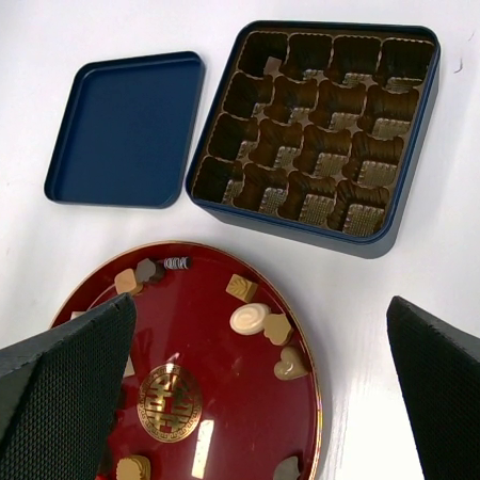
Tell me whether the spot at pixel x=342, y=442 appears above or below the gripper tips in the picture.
Below
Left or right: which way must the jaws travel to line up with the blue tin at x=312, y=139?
Right
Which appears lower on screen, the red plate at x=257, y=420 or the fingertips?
The red plate at x=257, y=420
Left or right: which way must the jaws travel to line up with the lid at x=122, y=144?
Left
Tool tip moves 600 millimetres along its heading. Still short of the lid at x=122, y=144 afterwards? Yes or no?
No
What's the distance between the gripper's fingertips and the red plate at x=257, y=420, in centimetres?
24.3 centimetres
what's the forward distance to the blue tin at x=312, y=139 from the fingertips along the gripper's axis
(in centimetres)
24.1 centimetres
